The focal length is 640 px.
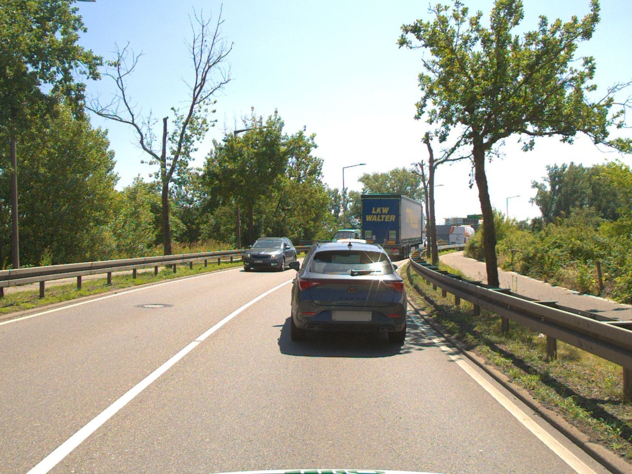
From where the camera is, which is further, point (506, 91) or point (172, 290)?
point (172, 290)

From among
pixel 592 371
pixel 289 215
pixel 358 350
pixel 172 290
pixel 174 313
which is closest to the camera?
pixel 592 371

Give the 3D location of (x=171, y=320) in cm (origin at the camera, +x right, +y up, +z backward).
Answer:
(-259, -143, -1137)

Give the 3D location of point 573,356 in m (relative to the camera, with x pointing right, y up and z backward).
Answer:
(3.10, -1.38, -7.78)

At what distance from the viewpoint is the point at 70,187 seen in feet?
86.0

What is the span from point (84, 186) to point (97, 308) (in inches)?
572

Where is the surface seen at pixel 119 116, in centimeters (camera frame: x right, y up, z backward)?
(-739, 431, -2376)

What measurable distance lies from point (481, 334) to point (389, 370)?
2436 mm

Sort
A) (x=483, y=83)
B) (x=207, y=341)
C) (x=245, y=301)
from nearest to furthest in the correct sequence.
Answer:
(x=207, y=341), (x=483, y=83), (x=245, y=301)

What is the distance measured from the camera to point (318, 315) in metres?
8.66

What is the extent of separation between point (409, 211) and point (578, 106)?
32.7 metres

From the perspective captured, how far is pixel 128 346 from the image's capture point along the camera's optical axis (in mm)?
8851

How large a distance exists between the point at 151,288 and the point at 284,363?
1103 centimetres

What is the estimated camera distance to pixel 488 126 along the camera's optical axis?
13.2 metres

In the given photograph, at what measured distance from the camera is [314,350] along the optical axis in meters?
8.72

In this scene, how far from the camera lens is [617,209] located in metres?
17.8

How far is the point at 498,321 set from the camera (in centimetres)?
1100

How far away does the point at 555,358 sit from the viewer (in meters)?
7.64

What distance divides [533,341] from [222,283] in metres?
13.0

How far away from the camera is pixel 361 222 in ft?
134

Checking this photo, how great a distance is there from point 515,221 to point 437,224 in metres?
11.0

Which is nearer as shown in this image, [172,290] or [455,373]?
[455,373]
